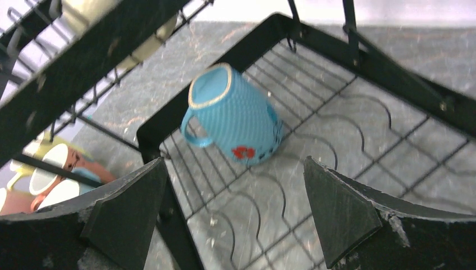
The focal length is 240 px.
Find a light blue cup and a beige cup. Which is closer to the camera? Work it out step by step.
Light blue cup: at (232, 109), depth ≈ 23.7 cm
Beige cup: at (39, 147), depth ≈ 41.0 cm
Comparison: 23.7 < 41.0
Closer: light blue cup
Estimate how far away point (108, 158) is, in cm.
49.6
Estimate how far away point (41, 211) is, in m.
0.072
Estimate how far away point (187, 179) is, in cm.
36.6
